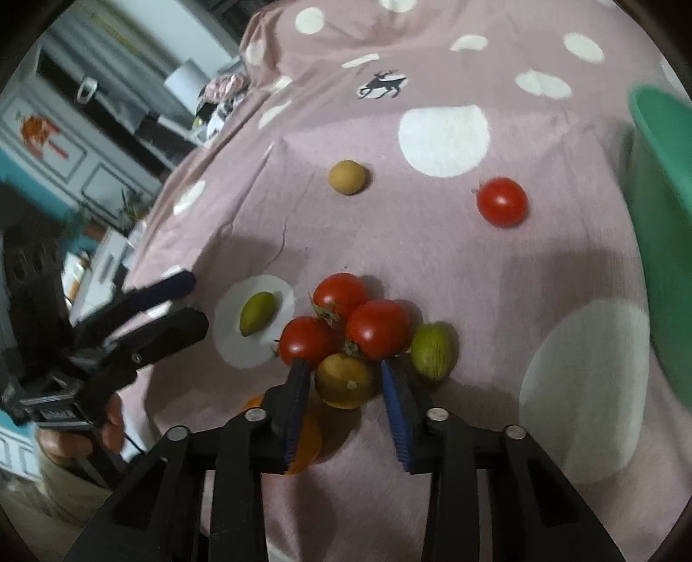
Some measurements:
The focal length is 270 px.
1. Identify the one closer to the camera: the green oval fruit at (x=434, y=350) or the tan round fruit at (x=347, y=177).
the green oval fruit
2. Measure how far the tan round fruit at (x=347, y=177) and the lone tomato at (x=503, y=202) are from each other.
around 0.109 m
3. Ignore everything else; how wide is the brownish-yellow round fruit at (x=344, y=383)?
around 0.025 m
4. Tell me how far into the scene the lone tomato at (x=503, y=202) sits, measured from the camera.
around 0.115 m
